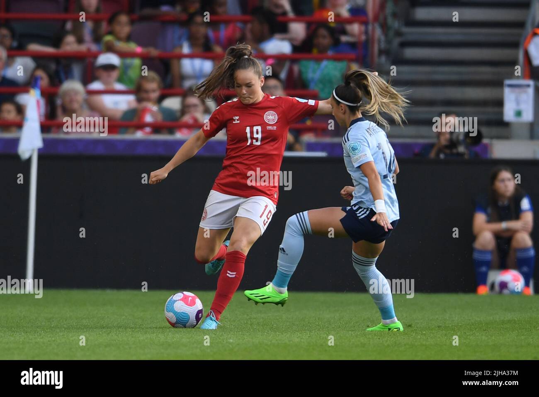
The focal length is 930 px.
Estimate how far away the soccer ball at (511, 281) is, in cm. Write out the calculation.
Edges: (494, 283), (524, 283)
Physical span ≈ 35.8 cm
Span in pixels = 524 - 494 = 30 px
Distance = focal length * physical span / span in pixels = 930 * 35.8 / 30 = 1109.8 cm
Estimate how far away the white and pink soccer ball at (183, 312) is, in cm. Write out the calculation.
Edges: (164, 310), (203, 310)
Physical span ≈ 29.5 cm
Span in pixels = 203 - 164 = 39 px
Distance = focal length * physical span / span in pixels = 930 * 29.5 / 39 = 703.5 cm
